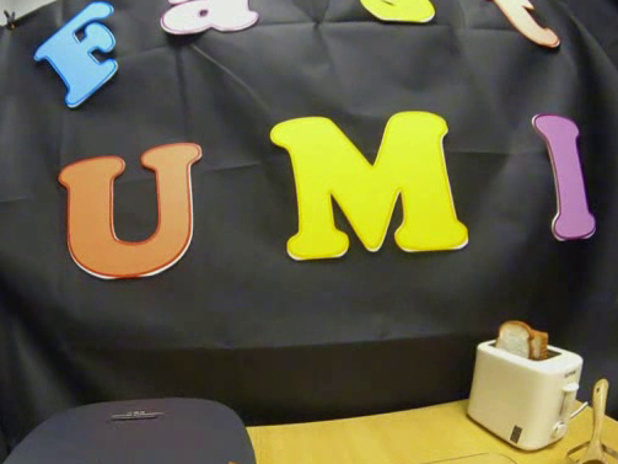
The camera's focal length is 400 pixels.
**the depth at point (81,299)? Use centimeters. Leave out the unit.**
64

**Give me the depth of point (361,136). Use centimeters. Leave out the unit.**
70

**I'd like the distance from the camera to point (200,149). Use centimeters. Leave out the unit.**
73

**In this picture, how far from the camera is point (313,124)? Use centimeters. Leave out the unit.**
71

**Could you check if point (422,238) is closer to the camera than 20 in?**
No.

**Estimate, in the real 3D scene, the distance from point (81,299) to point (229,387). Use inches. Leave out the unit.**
14

